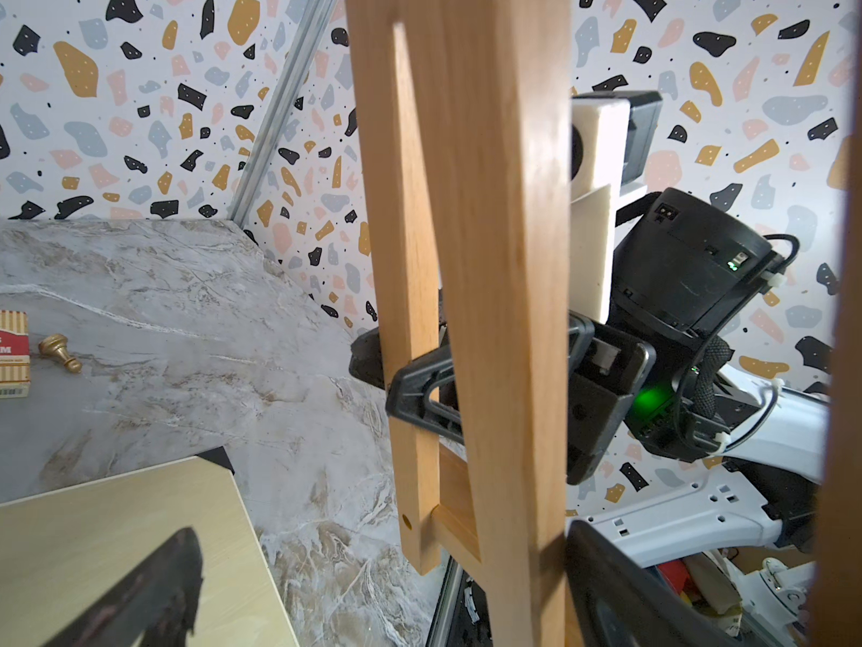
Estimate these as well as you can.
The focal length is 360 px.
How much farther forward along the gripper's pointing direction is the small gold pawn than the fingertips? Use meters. Moving straight along its axis, the tool tip reaches the level of the small gold pawn after 0.27 m.
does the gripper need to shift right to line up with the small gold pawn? Nope
